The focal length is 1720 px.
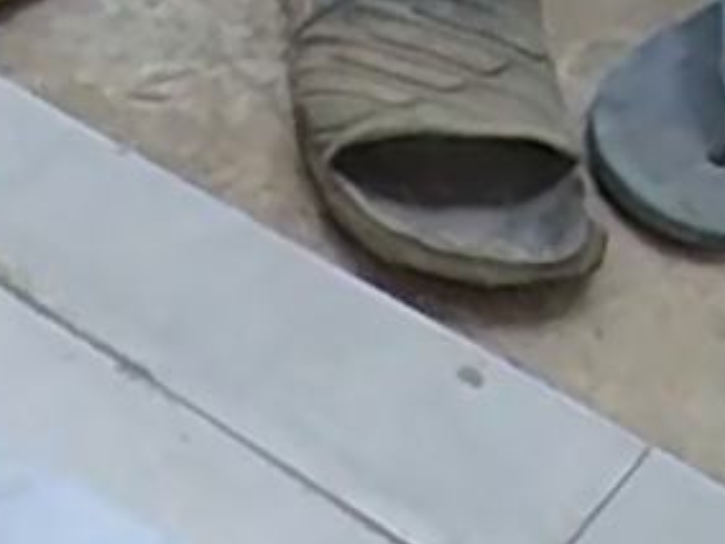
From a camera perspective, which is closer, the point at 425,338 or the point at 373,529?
the point at 373,529

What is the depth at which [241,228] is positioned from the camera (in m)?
0.635

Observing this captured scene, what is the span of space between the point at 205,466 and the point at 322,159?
0.554ft

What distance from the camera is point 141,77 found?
0.759 meters

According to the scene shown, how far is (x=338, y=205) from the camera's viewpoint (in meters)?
0.675

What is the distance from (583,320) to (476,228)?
5.8cm

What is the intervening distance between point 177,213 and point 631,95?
0.234 m

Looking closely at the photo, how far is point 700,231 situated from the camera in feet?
2.284

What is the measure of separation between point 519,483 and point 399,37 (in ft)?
0.712

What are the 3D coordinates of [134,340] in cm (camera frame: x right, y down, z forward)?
(-7.8, 2.4, 58.7)

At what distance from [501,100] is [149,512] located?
23.1 centimetres

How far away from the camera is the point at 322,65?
698 mm

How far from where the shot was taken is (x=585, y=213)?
2.282ft

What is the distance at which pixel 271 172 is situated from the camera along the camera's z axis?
718mm

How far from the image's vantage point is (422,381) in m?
0.580

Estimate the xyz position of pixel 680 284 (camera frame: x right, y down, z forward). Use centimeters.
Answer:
(12.6, 0.5, 68.5)

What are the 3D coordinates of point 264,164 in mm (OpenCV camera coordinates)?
(-41, -45, 721)

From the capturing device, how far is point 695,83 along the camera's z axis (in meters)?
0.747

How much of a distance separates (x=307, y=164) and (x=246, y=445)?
0.546 ft
